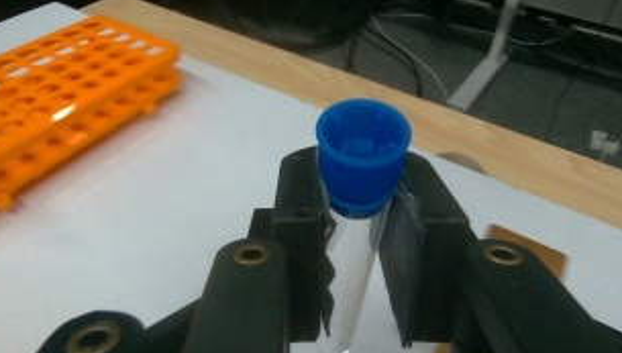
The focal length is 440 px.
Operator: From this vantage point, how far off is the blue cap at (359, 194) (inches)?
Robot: About 3.0 in.
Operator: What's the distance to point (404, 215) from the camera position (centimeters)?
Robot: Point (404, 215) sits about 8.3 cm away.
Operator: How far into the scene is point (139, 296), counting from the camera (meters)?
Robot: Looks like 0.275 m.
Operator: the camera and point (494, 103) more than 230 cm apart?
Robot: No.
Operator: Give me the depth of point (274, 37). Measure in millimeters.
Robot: I'd say 1601 mm.
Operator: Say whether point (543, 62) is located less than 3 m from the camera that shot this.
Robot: Yes.
